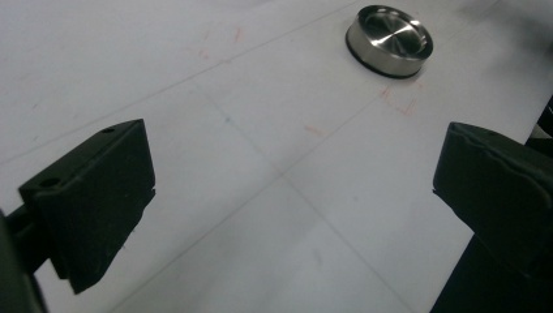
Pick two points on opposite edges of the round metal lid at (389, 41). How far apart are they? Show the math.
True span ≈ 6.7 cm
Opposite edges: (354, 20), (423, 63)
Span in pixels = √((423 - 354)² + (63 - 20)²) = 81 px
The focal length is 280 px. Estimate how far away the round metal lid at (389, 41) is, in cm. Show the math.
Distance from the camera = focal length × true span / span in pixels = 280 × 6.7 / 81 = 23.2 cm
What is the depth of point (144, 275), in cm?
12.9
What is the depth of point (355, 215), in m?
0.168
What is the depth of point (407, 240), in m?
0.167
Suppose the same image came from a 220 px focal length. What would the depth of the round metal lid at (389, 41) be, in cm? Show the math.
Distance from the camera = focal length × true span / span in pixels = 220 × 6.7 / 81 = 18.2 cm
